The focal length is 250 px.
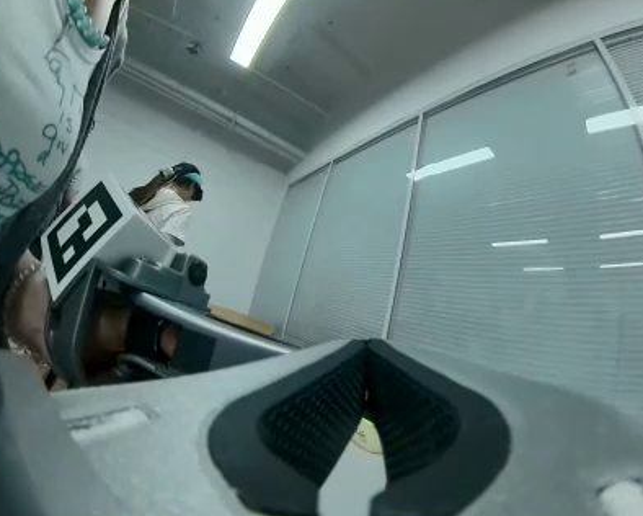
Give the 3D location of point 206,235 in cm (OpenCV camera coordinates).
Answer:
(-145.2, -24.7, 305.5)

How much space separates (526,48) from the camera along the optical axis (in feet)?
2.51

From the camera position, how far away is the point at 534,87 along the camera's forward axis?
2.409 ft

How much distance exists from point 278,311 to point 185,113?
9.358 ft

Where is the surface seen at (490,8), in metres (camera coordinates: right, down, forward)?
(1.217, -1.886, 1.014)

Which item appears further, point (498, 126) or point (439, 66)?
point (439, 66)

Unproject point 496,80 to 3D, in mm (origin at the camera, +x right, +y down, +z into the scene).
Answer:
(940, -963, 918)

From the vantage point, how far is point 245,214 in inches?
129.93

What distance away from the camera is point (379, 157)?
1.74 m

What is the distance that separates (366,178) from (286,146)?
69.51 inches

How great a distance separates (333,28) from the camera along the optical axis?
2008 mm

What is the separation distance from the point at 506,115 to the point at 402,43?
1876 mm

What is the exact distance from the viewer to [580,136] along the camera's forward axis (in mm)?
553

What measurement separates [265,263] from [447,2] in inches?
138.39

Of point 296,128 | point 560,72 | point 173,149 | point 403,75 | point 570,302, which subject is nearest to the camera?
point 570,302

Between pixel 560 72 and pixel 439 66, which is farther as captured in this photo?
pixel 439 66

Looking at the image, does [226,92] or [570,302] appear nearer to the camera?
[570,302]

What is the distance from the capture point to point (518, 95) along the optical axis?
2.665 feet

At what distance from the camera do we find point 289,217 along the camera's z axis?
3014 millimetres

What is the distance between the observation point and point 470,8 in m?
1.19

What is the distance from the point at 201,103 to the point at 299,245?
2.11 meters

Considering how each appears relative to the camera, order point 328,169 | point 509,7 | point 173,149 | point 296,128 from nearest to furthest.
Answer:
point 509,7 < point 328,169 < point 173,149 < point 296,128

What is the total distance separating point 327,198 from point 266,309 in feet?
4.47
